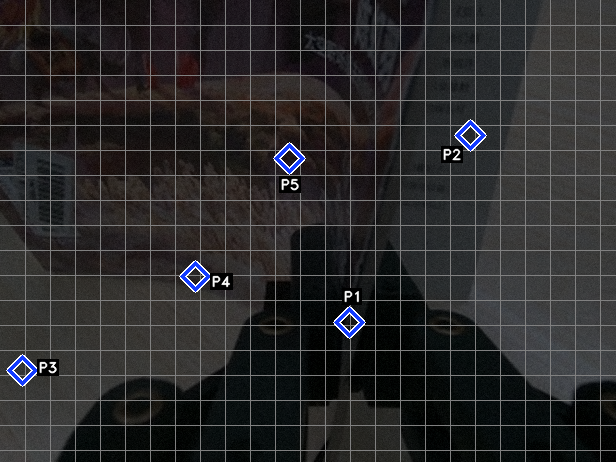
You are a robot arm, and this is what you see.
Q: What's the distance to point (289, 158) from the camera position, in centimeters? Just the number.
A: 9.7
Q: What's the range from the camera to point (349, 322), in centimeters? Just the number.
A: 7.4
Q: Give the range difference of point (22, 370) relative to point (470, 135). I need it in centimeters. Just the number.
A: 4.2
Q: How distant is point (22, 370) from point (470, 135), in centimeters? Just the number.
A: 18.7
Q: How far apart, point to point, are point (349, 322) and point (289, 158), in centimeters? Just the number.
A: 4.2
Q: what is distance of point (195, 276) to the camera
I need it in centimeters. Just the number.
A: 17.6
